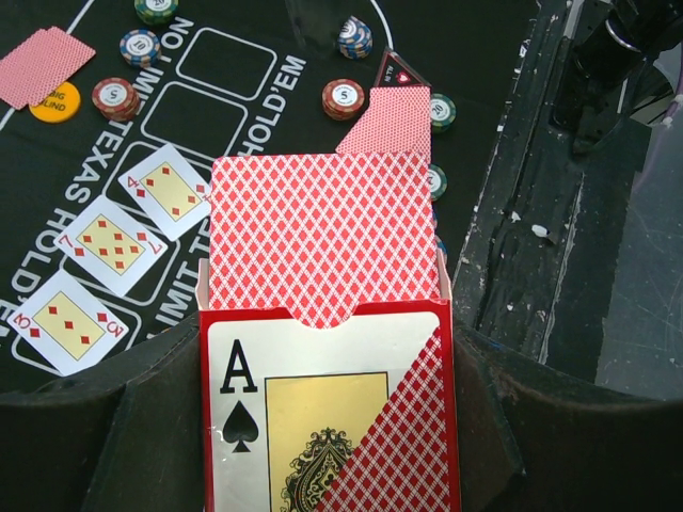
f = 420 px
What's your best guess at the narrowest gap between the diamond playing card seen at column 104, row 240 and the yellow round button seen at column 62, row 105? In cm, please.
9 cm
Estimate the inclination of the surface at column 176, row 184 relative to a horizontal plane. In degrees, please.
0 degrees
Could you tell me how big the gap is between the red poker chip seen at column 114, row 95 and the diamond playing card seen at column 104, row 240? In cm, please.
8 cm
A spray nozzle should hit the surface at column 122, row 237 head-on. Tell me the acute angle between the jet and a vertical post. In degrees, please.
0 degrees
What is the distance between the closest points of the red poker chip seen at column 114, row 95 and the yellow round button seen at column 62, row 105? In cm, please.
2 cm
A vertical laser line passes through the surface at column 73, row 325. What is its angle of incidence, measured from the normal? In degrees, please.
0 degrees
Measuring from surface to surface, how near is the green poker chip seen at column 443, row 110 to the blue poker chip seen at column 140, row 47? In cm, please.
29 cm
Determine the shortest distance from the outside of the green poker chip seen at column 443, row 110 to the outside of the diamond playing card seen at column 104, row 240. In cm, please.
29 cm
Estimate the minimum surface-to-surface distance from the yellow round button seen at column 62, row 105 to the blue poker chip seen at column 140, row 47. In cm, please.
6 cm
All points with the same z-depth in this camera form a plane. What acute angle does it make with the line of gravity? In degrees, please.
73 degrees
